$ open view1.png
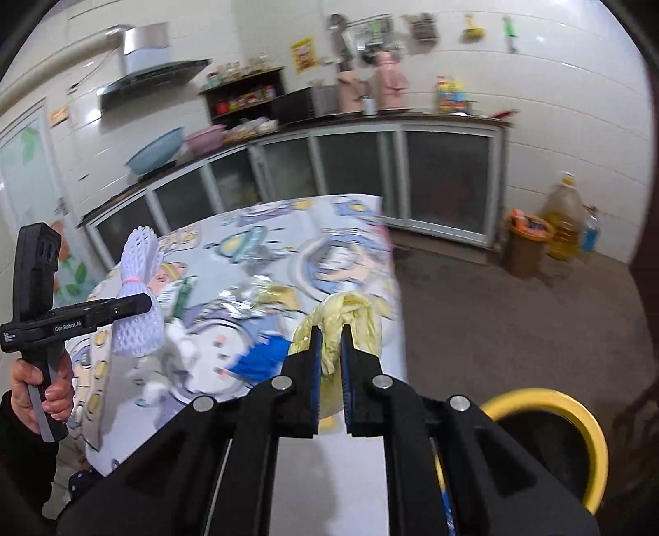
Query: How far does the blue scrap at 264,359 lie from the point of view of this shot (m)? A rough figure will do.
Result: Approx. 0.28 m.
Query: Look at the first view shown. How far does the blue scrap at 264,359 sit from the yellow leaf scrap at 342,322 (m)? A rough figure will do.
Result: Approx. 0.20 m.
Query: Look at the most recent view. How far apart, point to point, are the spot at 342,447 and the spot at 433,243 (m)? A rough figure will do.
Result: Approx. 1.29 m.
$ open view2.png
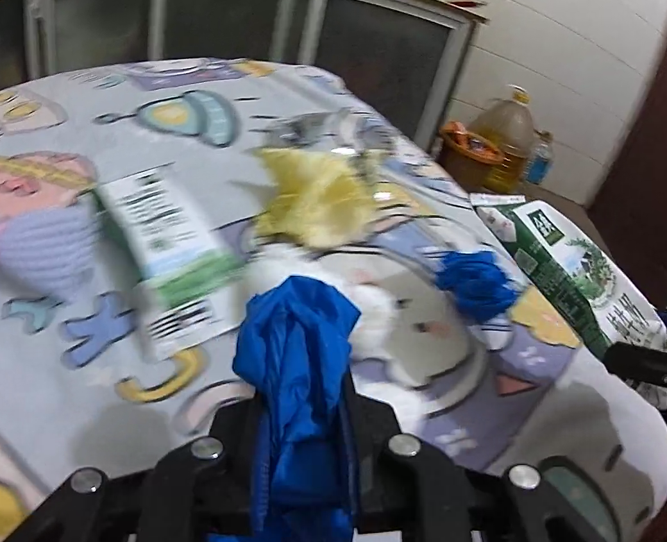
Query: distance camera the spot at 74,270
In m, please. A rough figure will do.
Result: Approx. 0.21 m.
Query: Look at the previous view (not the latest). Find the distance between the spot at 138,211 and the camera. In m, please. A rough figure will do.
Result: Approx. 1.30 m.
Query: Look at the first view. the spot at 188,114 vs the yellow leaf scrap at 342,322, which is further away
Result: The spot at 188,114.
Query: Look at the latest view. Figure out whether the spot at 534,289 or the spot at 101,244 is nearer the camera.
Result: The spot at 101,244.
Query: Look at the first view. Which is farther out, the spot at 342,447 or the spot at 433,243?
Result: The spot at 433,243.
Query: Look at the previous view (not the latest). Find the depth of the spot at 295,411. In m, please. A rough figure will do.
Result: Approx. 0.07 m.
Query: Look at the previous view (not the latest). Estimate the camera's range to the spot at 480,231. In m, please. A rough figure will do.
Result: Approx. 1.11 m.
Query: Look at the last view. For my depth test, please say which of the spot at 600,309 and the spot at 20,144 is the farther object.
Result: The spot at 20,144.
